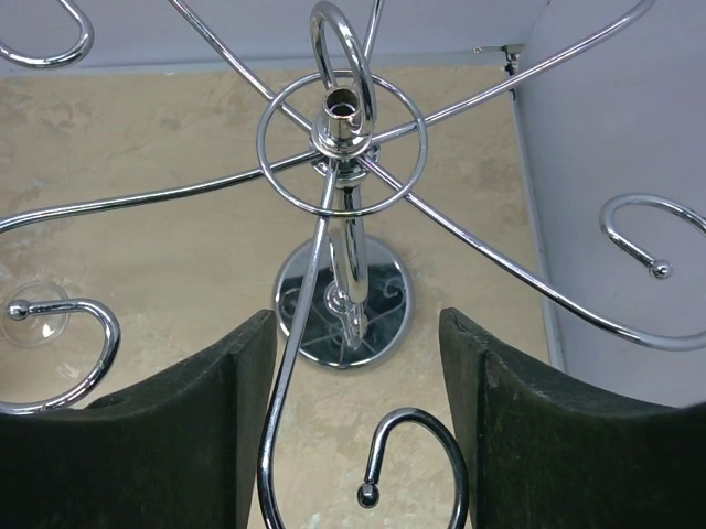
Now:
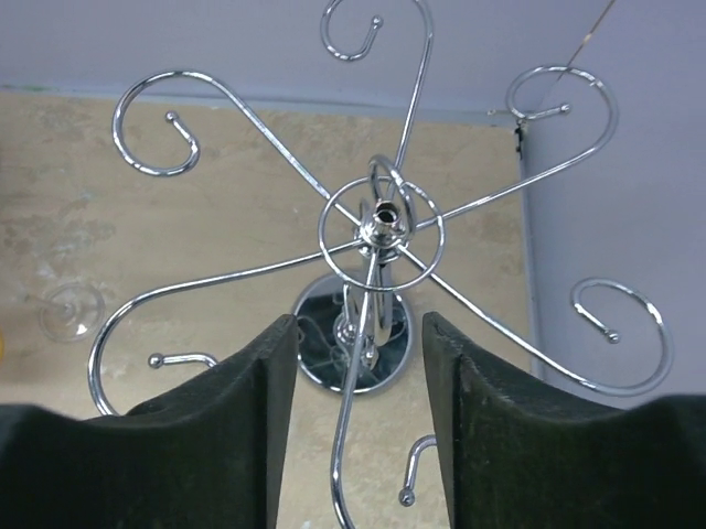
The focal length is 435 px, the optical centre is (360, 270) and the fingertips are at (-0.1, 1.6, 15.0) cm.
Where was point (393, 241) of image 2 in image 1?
[356, 148]
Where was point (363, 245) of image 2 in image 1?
[318, 158]
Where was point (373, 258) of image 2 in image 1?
[332, 175]
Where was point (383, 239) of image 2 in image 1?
[342, 146]
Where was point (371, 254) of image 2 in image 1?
[329, 170]
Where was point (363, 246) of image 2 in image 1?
[319, 160]
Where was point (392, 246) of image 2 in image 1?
[355, 156]
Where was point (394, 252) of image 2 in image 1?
[360, 168]
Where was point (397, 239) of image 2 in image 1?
[362, 145]
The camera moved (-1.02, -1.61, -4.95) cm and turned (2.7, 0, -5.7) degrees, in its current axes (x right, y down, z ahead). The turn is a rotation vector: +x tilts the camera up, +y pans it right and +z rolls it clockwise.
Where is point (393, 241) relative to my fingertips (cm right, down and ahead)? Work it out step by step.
Match in image 1: (356, 148)
Lens distortion: small
Without the rotation = (356, 148) rotated by (-2.7, 0, 5.7) degrees = (367, 170)
Shift in y = 170 − 241 = -71 px
Pixels from centre = 170 − 270 = -100 px
Depth = (focal length × move down − pixels from centre × move ahead) ÷ shift = (435 × (-1.61) − (-100) × (-4.95)) ÷ (-71) = (-700.35 − 495) ÷ (-71) = -1195.35 ÷ (-71) = 16.8 cm
Right of the camera = (x − centre x) × depth ÷ focal length = (393 − 360) × 16.8 ÷ 435 = 1.3 cm
Down from the camera = (y − centre y) × depth ÷ focal length = (241 − 270) × 16.8 ÷ 435 = -1.1 cm
Offset = (right, down, depth) − fingertips = (1.3, -1.1, 16.8) − (-0.1, 1.6, 15.0) = (1.4, -2.7, 1.8) cm
Would the fingertips close on that exact spot? no
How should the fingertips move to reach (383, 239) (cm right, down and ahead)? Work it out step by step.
Match in image 1: (342, 146)
Lens distortion: small
Without the rotation = (342, 146) rotated by (-2.7, 0, 5.7) degrees = (353, 167)
Shift in y = 167 − 239 = -72 px
Pixels from centre = 167 − 270 = -103 px
Depth = (focal length × move down − pixels from centre × move ahead) ÷ shift = (435 × (-1.61) − (-103) × (-4.95)) ÷ (-72) = (-700.35 − 509.85) ÷ (-72) = -1210.2 ÷ (-72) = 16.8 cm
Right of the camera = (x − centre x) × depth ÷ focal length = (383 − 360) × 16.8 ÷ 435 = 0.9 cm
Down from the camera = (y − centre y) × depth ÷ focal length = (239 − 270) × 16.8 ÷ 435 = -1.2 cm
Offset = (right, down, depth) − fingertips = (0.9, -1.2, 16.8) − (-0.1, 1.6, 15.0) = (1.0, -2.8, 1.8) cm
Would the fingertips close on that exact spot? no
